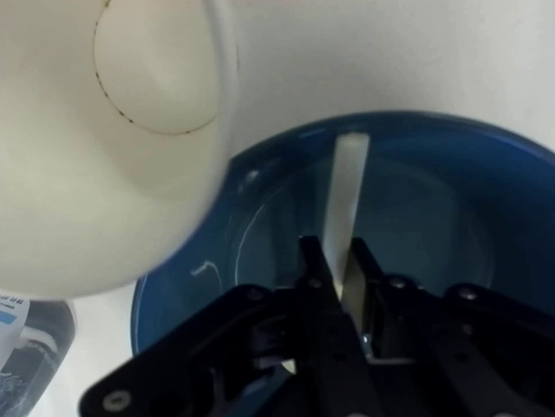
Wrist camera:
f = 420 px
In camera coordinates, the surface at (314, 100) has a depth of 0.188 metres.
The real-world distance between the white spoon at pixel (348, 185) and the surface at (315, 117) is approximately 0.053 metres.
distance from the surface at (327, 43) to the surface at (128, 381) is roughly 0.149 metres
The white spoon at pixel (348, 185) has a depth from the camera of 0.149 metres.
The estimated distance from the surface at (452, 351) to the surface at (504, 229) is 0.097 metres.
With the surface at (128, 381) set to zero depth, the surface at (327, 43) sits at 0.092 metres.
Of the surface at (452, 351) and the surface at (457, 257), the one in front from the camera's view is the surface at (452, 351).
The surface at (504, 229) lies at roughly 0.171 metres from the camera.
